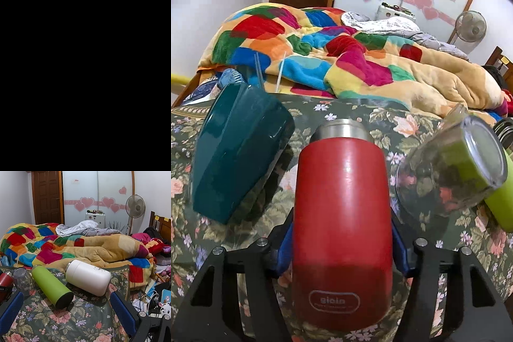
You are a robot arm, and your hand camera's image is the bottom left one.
the cushion at (61,336)/the white cup at (88,279) farther from lens = white cup
which nearer the green cup at (52,286) vs the spot at (38,240) = green cup at (52,286)
estimated 3D distance, the spot at (28,256) to the green cup at (52,286) (centimeters) = 48.0
the spot at (75,295) z-depth (centimeters) = 31.5
distance camera to the spot at (100,267) (centimeters) = 59.1
the spot at (104,210) or the spot at (28,256) farther away = spot at (104,210)
lens-to-spot at (146,295) distance (centimeters) = 55.2
the spot at (112,239) depth (from camera) (centimeters) = 67.7
